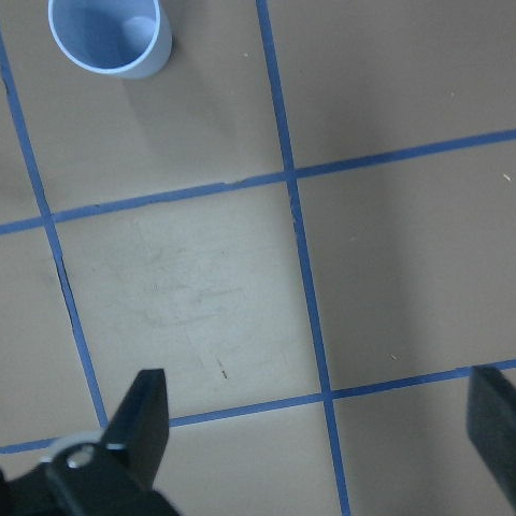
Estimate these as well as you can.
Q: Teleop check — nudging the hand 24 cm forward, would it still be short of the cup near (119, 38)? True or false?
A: true
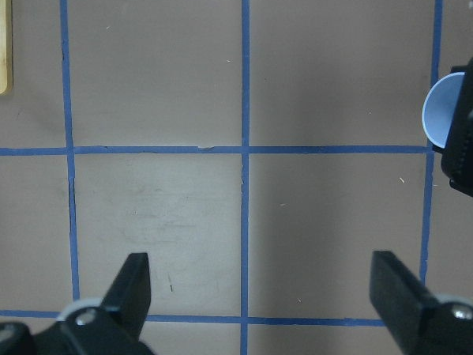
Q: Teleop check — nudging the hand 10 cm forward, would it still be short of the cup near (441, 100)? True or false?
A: true
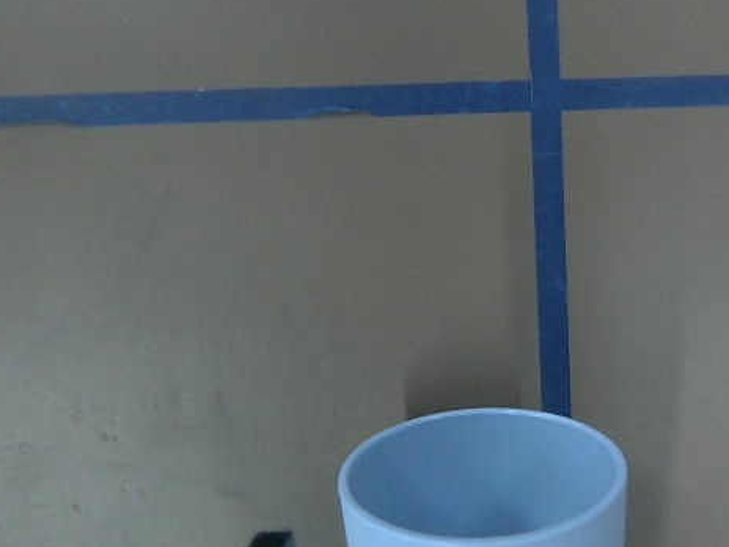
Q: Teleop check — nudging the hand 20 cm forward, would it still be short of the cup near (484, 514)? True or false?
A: false
